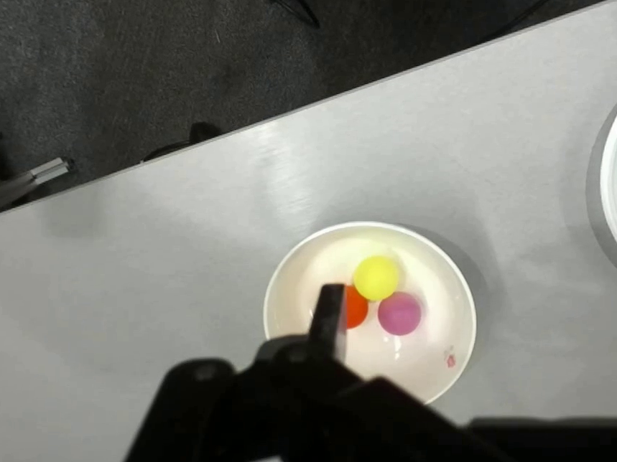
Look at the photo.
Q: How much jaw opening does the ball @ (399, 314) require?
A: Around 4.0 centimetres, I'd say.
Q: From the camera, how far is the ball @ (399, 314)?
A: I'd say 45.7 centimetres.
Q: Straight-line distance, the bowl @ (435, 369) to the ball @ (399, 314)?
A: Somewhere around 5.7 centimetres.
